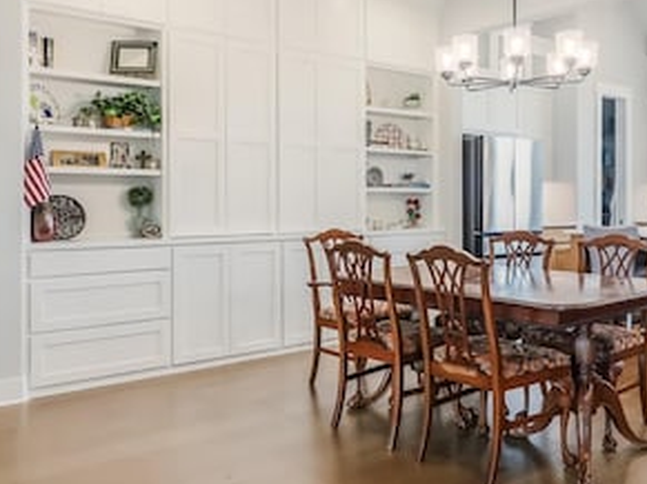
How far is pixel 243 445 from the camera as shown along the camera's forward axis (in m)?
3.34

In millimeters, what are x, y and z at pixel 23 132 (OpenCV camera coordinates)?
(-1737, -646, 4171)

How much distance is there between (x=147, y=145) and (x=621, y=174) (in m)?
5.40

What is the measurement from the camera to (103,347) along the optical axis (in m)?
4.48

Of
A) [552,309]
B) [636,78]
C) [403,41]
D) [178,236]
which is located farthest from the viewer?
[636,78]

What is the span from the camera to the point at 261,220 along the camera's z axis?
518 centimetres

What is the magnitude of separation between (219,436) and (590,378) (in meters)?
1.78

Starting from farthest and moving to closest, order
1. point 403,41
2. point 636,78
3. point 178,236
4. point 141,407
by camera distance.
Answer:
point 636,78
point 403,41
point 178,236
point 141,407

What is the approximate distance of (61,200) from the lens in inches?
178

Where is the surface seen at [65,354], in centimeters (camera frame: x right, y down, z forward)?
(-154, 67, 434)

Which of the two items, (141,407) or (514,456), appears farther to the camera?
(141,407)

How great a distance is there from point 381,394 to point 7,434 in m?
1.92

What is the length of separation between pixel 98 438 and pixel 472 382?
1.85 metres

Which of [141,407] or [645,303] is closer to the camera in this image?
[645,303]

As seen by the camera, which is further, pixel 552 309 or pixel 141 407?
pixel 141 407

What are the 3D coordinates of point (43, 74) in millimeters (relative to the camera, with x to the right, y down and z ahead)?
(-1692, -1026, 4334)

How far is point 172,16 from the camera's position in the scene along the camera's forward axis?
4.72 m

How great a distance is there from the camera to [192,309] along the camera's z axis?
4.83m

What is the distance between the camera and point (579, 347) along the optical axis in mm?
2821

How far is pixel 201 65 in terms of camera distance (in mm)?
4845

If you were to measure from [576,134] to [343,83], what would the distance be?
305cm

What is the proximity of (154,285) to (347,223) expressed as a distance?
1.70 metres

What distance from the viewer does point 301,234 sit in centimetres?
539
